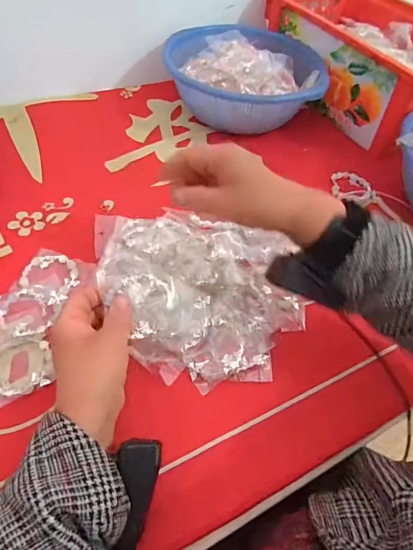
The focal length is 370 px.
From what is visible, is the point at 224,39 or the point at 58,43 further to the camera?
the point at 58,43

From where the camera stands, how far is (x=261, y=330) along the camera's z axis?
0.378 metres

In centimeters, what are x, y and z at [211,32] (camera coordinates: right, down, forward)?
(0.8, -40.3, 61.0)

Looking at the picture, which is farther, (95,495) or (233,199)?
(233,199)

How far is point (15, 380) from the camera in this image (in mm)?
346

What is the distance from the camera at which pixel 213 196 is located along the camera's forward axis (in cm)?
31.3

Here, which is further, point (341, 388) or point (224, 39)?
point (224, 39)

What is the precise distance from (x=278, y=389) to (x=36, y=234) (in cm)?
34.0

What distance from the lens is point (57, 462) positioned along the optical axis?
23.9cm

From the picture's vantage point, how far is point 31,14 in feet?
2.330

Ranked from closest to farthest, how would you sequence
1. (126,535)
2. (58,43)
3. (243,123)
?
(126,535), (243,123), (58,43)

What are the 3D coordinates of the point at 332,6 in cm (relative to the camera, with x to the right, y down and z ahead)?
(25.0, -53.2, 72.8)

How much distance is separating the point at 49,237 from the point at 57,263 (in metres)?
0.048

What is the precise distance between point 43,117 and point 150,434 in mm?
522

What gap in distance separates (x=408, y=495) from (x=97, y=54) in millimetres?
934

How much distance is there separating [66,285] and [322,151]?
0.460 meters

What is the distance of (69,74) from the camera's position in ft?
2.617

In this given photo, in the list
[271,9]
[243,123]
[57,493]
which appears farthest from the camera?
[271,9]

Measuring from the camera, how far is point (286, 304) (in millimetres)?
417

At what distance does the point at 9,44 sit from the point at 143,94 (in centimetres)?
29.7

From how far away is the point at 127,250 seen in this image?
414mm

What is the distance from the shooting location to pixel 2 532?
224mm

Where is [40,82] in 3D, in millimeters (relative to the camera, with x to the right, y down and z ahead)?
(-347, -403, 769)
